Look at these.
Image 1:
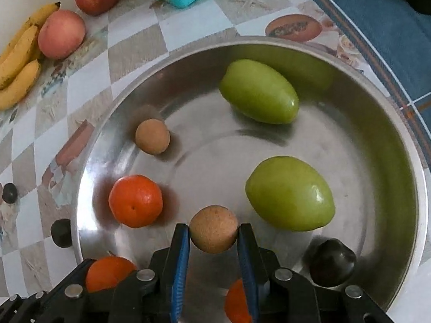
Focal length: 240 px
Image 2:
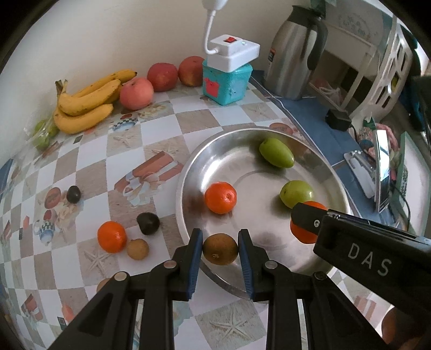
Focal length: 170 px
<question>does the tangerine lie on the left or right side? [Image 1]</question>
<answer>left</answer>
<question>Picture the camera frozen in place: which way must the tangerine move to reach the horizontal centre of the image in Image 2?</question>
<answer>right</answer>
